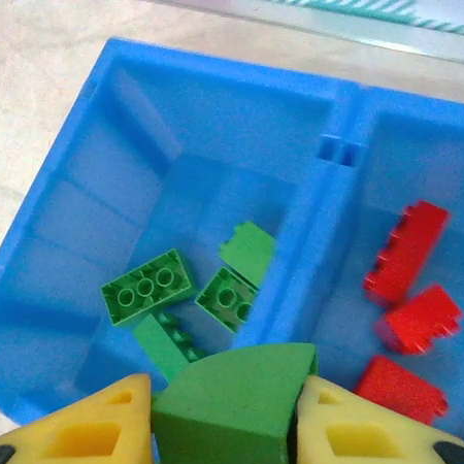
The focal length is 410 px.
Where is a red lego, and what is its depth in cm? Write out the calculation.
Position in the image: (413, 237)
Edge pixels: (376, 302), (432, 204)
Span in pixels = sqrt((432 - 376)**2 + (302 - 204)**2) = 113 px
True span ~ 6.8 cm
Distance from the camera = focal length * true span / span in pixels = 410 * 6.8 / 113 = 24.7 cm
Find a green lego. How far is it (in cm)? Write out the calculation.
Position in the image: (160, 283)
Edge pixels: (108, 306), (186, 270)
Span in pixels = sqrt((186 - 108)**2 + (306 - 270)**2) = 86 px
True span ~ 6.3 cm
Distance from the camera = focal length * true span / span in pixels = 410 * 6.3 / 86 = 30.0 cm
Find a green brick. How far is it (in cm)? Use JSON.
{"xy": [226, 298], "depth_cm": 27.6}
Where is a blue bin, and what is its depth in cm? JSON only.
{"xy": [180, 146], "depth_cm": 32.4}
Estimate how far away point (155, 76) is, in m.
0.238
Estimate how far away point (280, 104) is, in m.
0.212
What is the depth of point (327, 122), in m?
0.189
